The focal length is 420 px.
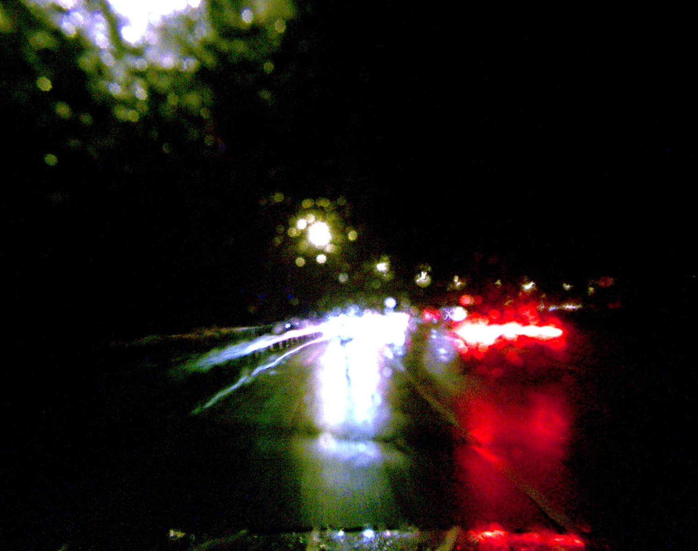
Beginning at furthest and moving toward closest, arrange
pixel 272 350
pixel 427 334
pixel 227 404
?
pixel 427 334, pixel 272 350, pixel 227 404

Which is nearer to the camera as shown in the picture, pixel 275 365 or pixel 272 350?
pixel 275 365

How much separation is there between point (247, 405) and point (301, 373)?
404cm

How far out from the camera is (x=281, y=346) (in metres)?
18.3

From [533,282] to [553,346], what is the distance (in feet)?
3.61

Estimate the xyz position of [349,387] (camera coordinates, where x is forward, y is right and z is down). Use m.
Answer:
(9.13, 0.01, 2.48)

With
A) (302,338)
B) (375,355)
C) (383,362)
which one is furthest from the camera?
(302,338)

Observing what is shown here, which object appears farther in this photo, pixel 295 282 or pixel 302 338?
pixel 295 282

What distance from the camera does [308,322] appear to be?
37536 millimetres

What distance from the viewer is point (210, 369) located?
871 cm

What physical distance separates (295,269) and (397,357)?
2320 centimetres

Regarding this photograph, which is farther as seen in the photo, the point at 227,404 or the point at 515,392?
the point at 227,404

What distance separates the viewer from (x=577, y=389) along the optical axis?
6.98 m

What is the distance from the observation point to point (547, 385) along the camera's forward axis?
688 centimetres

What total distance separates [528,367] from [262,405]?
185 inches

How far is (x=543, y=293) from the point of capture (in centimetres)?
710

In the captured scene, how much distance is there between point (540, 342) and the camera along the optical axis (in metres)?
7.06

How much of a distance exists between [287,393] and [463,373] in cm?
362

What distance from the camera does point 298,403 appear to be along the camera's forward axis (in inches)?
298

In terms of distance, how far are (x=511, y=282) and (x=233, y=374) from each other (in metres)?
7.44

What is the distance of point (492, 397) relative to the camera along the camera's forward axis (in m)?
7.03

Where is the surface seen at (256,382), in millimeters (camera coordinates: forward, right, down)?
(9918, -2283, 2606)

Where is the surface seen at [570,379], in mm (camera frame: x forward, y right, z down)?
(6856, 3561, 1686)
